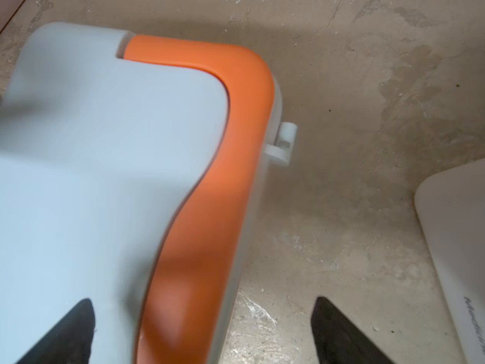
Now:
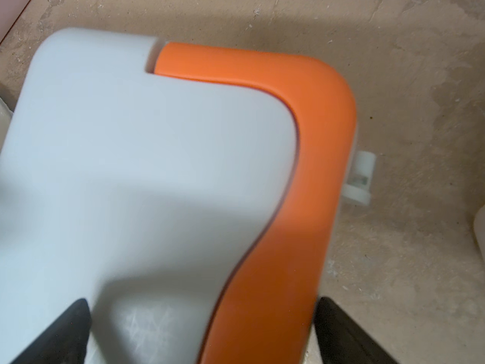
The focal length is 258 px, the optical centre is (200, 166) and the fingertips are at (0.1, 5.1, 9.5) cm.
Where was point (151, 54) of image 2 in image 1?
[121, 43]
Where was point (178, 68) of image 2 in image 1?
[142, 54]
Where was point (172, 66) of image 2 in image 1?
[137, 53]
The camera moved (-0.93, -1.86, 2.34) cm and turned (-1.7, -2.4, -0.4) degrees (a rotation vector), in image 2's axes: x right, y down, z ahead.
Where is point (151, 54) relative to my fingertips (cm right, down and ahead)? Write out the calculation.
In image 1: (121, 43)
Lens distortion: small, but non-square pixels can throw off triangulation
Depth by eye ≈ 10.8 cm
Right of the camera ≈ -2.0 cm
Down from the camera ≈ -4.4 cm
Offset = (right, down, depth) − fingertips = (-2.0, -4.4, 10.8) − (0.1, 5.1, 9.5) = (-2.1, -9.5, 1.3) cm
Would closing now pinch that exact spot? no
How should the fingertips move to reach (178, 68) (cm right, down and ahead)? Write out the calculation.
In image 1: (142, 54)
Lens distortion: small, but non-square pixels can throw off triangulation
Depth by eye ≈ 10.2 cm
Right of the camera ≈ -0.9 cm
Down from the camera ≈ -3.6 cm
Offset = (right, down, depth) − fingertips = (-0.9, -3.6, 10.2) − (0.1, 5.1, 9.5) = (-1.0, -8.7, 0.7) cm
Would closing now pinch that exact spot? no
